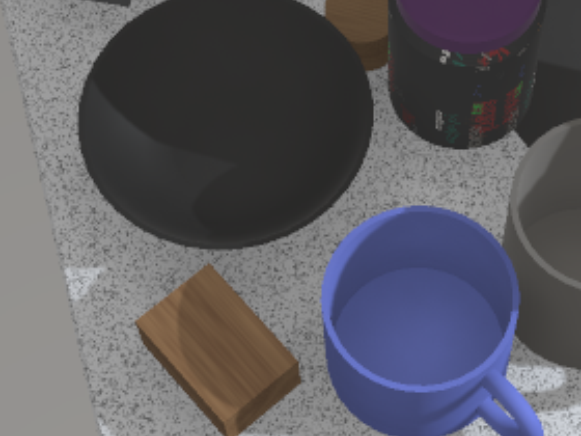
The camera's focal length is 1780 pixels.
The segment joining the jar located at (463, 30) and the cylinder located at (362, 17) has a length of 113 millimeters.
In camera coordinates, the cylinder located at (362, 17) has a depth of 927 millimeters.
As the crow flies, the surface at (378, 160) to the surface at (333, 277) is 114 millimeters.
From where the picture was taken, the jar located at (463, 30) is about 824 millimeters away.
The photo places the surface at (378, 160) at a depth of 929 millimeters.
